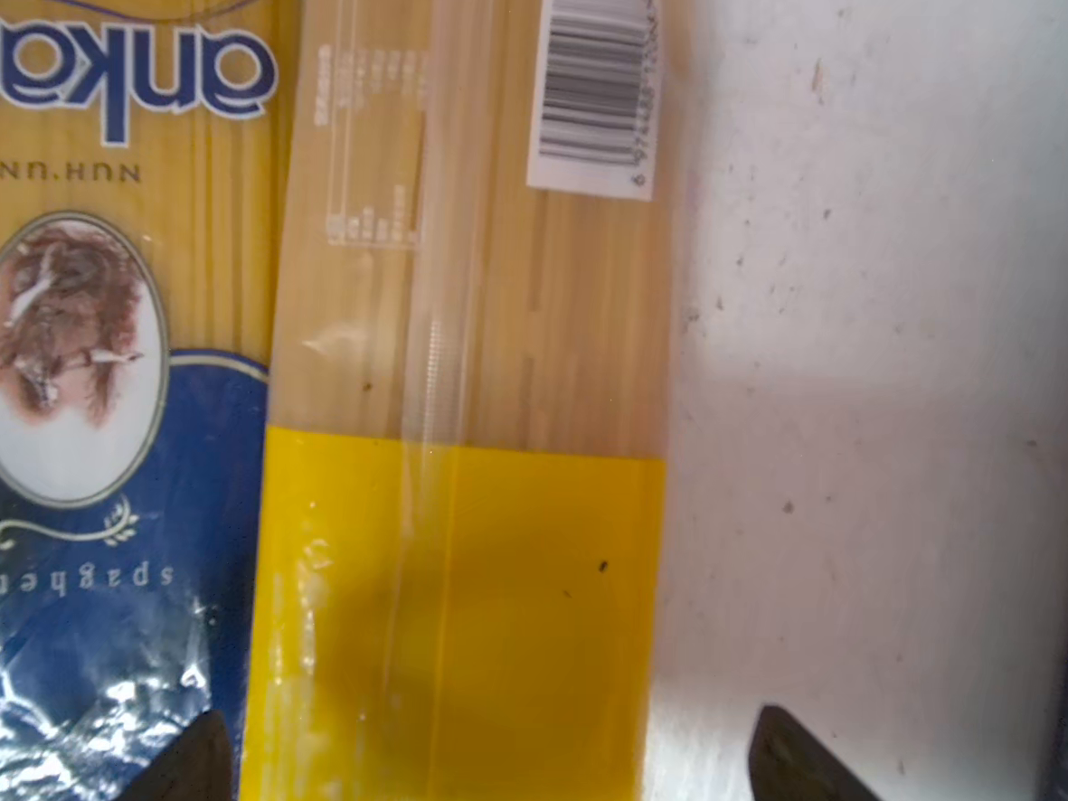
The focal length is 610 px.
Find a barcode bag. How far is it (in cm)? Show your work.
Pixel: (464, 490)
Edge pixels: (273, 382), (666, 413)
Size in the image = √((666 − 273)² + (413 − 382)²) = 394 px
Physical size ≈ 7.7 cm
Distance from the camera = focal length × physical size / size in the image = 610 × 7.7 / 394 = 11.9 cm
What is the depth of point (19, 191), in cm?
12.6
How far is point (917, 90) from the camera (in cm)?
13.1
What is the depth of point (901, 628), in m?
0.133
